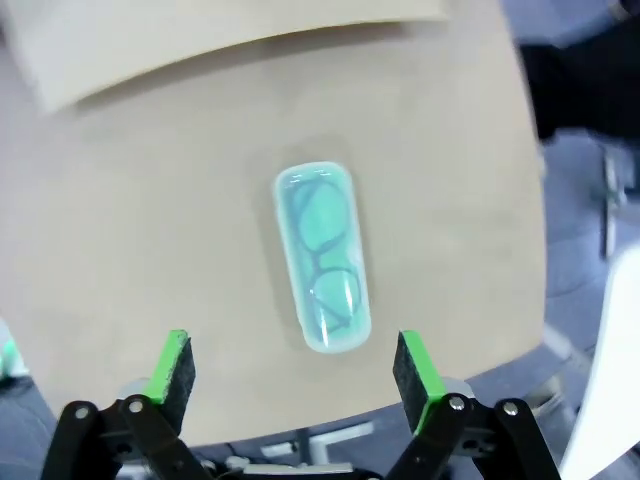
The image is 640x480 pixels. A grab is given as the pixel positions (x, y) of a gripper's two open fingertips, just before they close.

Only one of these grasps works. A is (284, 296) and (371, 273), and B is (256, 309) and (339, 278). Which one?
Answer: A

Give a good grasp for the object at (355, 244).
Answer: [[275, 266], [370, 247]]

